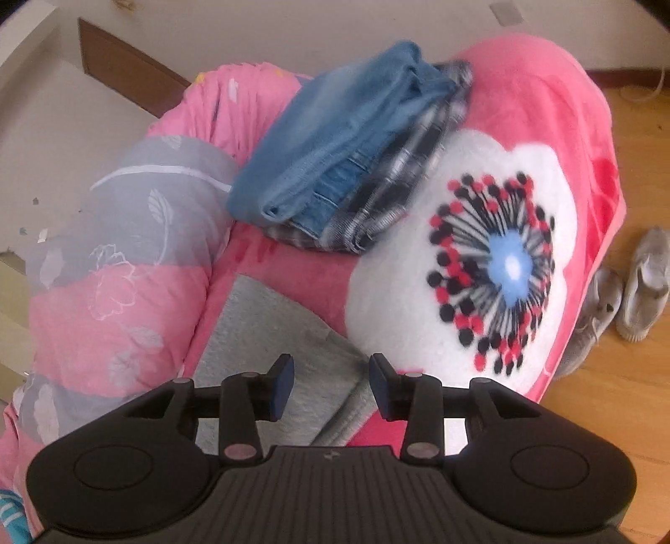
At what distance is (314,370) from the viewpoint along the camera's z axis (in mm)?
191

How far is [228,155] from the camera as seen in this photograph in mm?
523

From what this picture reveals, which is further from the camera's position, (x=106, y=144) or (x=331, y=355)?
(x=106, y=144)

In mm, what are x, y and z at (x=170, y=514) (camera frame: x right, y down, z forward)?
(-27, 38, 36)

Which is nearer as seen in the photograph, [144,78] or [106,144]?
[144,78]

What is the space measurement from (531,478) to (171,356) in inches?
19.58

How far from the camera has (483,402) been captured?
76mm

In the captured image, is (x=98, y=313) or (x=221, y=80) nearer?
(x=98, y=313)

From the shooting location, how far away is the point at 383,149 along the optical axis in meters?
0.247

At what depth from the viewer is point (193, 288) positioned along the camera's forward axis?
1.525 ft

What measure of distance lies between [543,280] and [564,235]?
0.180ft

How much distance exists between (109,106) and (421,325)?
3001mm

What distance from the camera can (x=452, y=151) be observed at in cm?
21.1

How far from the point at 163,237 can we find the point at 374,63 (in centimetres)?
37.2

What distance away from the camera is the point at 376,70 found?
243 millimetres

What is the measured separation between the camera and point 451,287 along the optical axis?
0.183 meters

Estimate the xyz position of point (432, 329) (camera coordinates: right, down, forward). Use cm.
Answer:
(6.1, 2.6, 17.8)

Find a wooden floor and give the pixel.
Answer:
[628, 398]
